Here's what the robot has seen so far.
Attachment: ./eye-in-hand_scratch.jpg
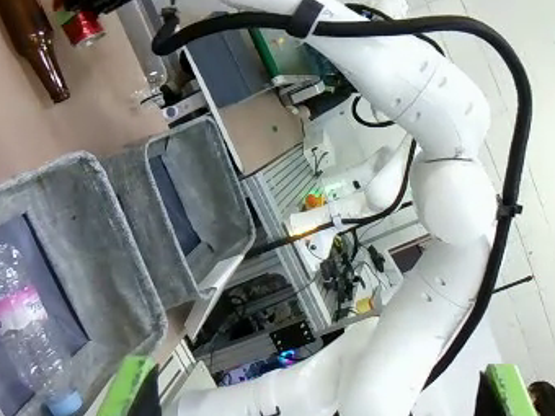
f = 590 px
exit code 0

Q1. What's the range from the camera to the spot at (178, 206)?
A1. 1128 millimeters.

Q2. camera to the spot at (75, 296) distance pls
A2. 683 millimeters.

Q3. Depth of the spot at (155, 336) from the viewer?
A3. 751 millimeters.

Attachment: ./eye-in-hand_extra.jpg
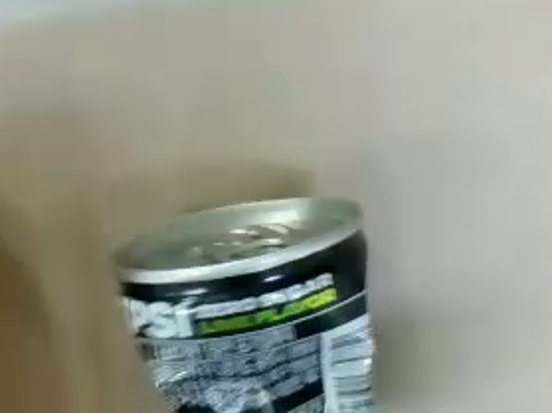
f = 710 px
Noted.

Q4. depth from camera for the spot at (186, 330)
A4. 120 millimeters.

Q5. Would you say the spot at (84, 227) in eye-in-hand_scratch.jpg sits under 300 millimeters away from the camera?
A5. Nope.

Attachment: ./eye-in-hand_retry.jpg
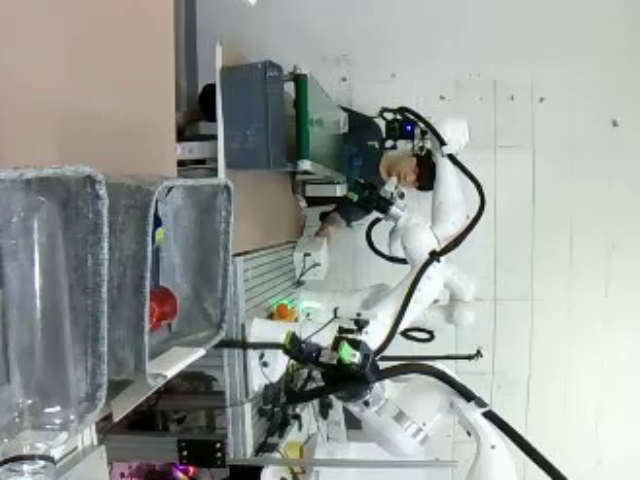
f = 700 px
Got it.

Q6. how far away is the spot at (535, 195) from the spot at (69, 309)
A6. 3665 millimeters.

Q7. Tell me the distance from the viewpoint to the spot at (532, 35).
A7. 3977 millimeters.

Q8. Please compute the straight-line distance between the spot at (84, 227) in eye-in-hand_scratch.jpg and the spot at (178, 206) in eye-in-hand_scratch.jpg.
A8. 407 millimeters.

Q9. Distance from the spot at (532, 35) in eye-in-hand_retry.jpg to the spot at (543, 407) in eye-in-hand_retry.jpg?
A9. 2235 millimeters.

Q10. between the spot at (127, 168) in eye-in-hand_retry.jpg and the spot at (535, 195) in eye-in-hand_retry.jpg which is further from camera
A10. The spot at (535, 195) in eye-in-hand_retry.jpg.

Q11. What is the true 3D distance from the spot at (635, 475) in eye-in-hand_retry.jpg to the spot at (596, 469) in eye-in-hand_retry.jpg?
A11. 281 millimeters.

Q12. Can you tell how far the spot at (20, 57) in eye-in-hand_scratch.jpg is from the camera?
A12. 790 millimeters.

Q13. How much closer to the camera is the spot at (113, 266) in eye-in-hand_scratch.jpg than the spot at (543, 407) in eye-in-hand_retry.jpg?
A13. 3305 millimeters.

